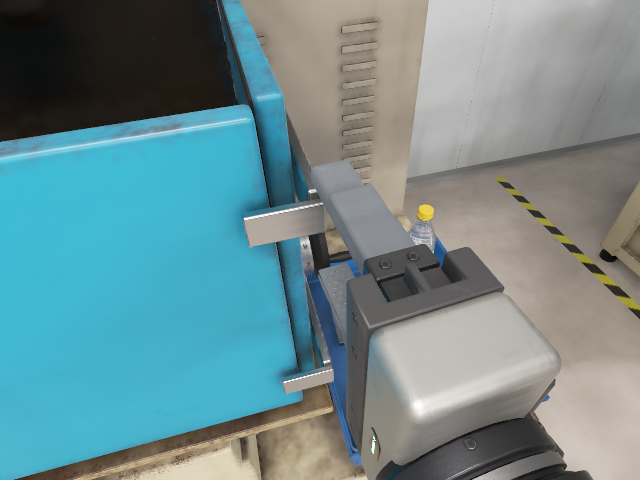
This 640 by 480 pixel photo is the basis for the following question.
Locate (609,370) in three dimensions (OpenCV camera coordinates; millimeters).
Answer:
(1000, 451, 1348)

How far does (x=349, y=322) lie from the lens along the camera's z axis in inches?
5.38

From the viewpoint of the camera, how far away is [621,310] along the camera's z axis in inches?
59.83

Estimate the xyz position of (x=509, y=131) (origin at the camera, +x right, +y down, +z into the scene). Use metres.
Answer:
(1.028, -0.589, 2.116)

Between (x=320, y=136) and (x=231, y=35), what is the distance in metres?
0.587

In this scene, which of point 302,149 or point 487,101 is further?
point 487,101

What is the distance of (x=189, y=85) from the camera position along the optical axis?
0.655 metres

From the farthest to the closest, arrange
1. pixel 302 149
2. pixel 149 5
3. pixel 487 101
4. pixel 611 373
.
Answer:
pixel 487 101
pixel 611 373
pixel 149 5
pixel 302 149

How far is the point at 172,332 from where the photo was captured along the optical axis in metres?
0.294

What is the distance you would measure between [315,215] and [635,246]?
185.3 cm

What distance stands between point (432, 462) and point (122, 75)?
0.696 m

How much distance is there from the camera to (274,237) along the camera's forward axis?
0.237m

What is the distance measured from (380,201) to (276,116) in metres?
0.096

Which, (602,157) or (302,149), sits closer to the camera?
(302,149)

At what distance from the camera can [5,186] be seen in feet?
0.624

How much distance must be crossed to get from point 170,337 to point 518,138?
2318 millimetres

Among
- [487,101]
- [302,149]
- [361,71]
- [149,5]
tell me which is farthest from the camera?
[487,101]

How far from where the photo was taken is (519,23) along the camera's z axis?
1.721 meters

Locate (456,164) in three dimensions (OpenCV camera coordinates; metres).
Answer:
(0.762, -0.422, 2.179)

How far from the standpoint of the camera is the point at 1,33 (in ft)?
1.796

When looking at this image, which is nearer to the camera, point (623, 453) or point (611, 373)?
point (623, 453)

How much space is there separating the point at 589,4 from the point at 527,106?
18.74 inches

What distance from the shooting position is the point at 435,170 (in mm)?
2169
